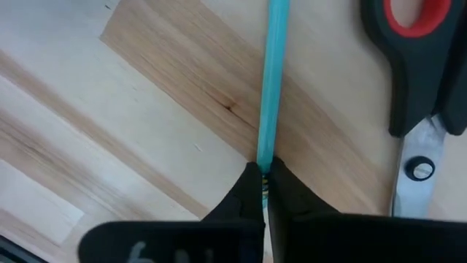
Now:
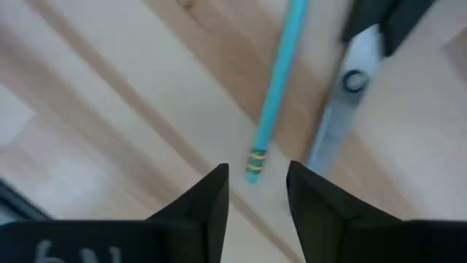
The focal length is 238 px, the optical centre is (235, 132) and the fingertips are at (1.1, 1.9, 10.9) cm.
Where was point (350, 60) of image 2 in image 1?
[408, 149]
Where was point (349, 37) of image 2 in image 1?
[401, 133]
